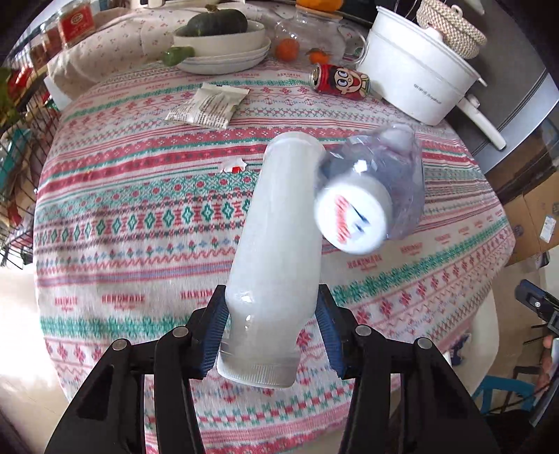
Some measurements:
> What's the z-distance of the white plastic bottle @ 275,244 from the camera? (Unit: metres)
approx. 0.101 m
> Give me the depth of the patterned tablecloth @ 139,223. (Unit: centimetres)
approx. 16.8 cm
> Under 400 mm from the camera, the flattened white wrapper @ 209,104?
yes
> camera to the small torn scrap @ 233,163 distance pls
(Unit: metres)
approx. 0.206 m
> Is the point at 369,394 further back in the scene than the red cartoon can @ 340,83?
no
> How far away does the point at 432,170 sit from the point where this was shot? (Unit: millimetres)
approx. 270 mm
